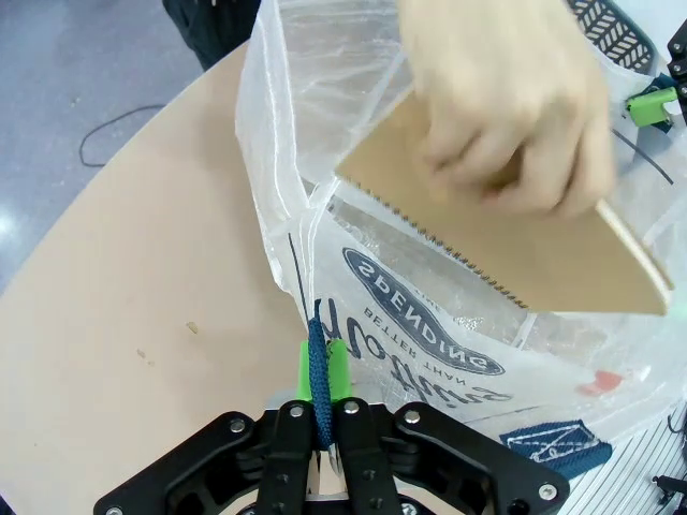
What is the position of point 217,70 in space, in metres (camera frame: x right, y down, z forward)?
(-0.147, -0.226, 0.366)

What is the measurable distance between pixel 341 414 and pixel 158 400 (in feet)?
0.953

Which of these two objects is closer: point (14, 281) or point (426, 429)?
point (426, 429)

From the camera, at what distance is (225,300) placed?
0.343 meters

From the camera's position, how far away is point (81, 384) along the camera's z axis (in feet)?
1.037

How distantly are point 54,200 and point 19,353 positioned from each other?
1.287 metres

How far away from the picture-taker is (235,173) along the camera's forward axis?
1.170 ft

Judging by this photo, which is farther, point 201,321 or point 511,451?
point 201,321

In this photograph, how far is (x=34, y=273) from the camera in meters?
0.321

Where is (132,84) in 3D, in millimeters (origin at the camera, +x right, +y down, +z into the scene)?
(-913, -806, 1302)

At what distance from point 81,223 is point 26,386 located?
192 millimetres

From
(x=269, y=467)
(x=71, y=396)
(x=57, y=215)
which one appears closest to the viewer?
(x=269, y=467)

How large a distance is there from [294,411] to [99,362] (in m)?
0.318

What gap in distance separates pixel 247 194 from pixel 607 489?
0.564 m

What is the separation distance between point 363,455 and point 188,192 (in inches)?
13.05

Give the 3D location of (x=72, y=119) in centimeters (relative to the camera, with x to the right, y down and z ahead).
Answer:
(-119.2, -67.4, 126.1)

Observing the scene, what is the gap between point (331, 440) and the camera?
109 mm

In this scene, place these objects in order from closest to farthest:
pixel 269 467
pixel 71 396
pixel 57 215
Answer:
pixel 269 467, pixel 71 396, pixel 57 215

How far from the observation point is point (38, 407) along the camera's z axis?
30.5cm

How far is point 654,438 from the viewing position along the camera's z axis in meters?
0.395

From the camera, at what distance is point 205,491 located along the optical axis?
0.087 metres

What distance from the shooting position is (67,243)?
1.080 feet

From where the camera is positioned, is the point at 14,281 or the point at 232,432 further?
the point at 14,281
